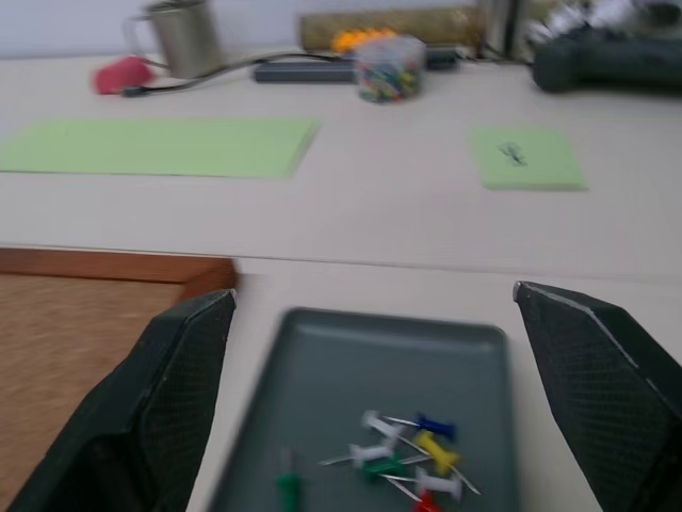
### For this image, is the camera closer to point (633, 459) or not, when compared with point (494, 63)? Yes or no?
Yes.

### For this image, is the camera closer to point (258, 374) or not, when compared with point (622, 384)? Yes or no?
No.

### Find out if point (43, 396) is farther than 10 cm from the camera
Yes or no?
Yes.

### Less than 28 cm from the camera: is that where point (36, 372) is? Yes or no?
Yes.

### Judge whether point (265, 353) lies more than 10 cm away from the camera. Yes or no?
Yes.

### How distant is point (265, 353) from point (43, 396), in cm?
Approximately 9.0 cm.

